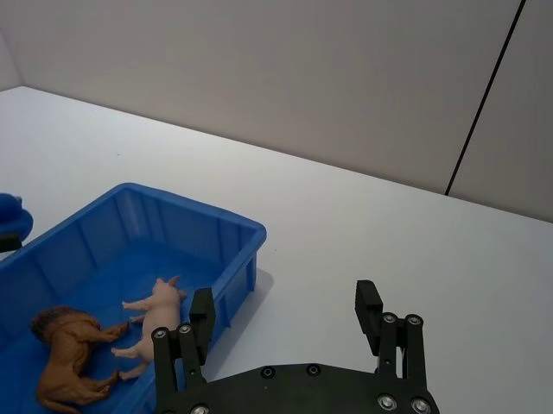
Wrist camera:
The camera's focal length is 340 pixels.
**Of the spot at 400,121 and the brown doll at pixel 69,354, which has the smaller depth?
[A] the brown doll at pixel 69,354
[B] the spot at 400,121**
A

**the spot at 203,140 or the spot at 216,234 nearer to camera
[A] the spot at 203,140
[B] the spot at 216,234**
B

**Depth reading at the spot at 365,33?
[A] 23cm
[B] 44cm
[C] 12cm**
B

